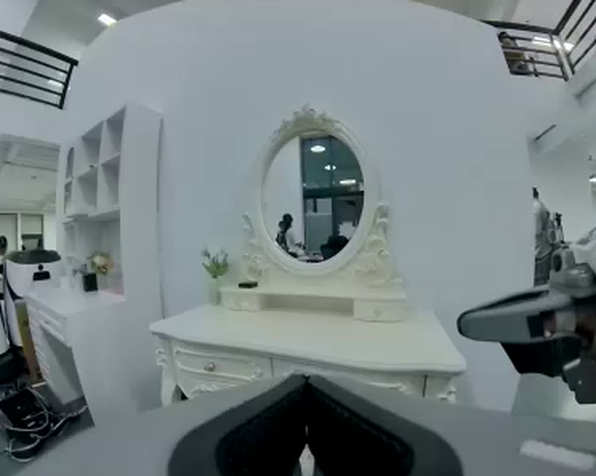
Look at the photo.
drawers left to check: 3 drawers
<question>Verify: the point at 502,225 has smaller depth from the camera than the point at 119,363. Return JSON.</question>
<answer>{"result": true}</answer>
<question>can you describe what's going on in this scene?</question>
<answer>it's a bright indoor space with an ornate white vanity against a plain white wall, seen from a robot or gripper camera. there's a white shelf unit with a desk on the left, and dark gripper parts show at the bottom. some railings are visible up high on both sides.</answer>
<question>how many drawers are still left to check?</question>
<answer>there are 3 drawers left to check.</answer>
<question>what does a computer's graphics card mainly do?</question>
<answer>renders images for the screen</answer>
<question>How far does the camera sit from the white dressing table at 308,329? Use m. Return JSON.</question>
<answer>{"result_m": 0.766}</answer>
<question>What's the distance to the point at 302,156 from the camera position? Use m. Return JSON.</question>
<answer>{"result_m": 1.106}</answer>
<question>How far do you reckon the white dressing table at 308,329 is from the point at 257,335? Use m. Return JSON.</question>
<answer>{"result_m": 0.171}</answer>
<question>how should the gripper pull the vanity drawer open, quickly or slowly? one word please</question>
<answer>slowly</answer>
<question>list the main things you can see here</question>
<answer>vanity, oval mirror, shelves, plants, cables, railings</answer>
